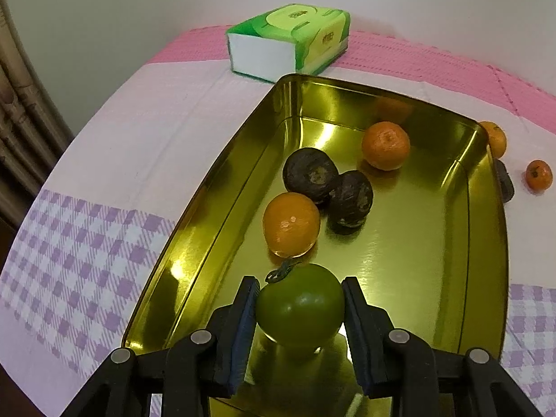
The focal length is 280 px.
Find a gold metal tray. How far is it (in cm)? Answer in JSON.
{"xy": [427, 256], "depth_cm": 17.7}
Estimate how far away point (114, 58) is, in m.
0.488
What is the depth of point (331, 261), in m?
0.176
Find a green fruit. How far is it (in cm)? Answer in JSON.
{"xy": [298, 310], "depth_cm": 9.7}
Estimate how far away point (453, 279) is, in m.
0.167
